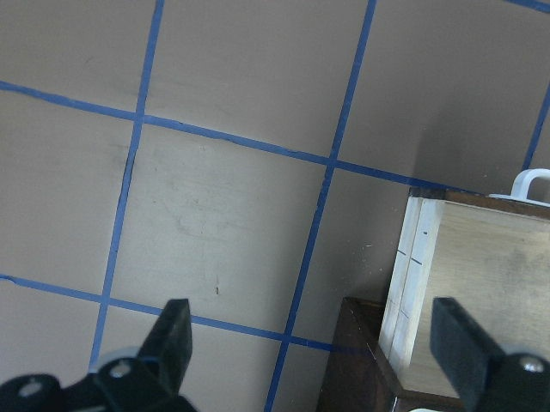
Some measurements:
Distance from the surface at (255, 40) to the surface at (510, 60) (cm)? Format: JSON
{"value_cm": 30.6}
Distance from the surface at (137, 214) to the surface at (325, 349) (cm)? Format: JSON
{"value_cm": 29.8}
Distance from the surface at (168, 100) to the surface at (508, 162) (cm)? Format: JSON
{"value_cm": 42.3}
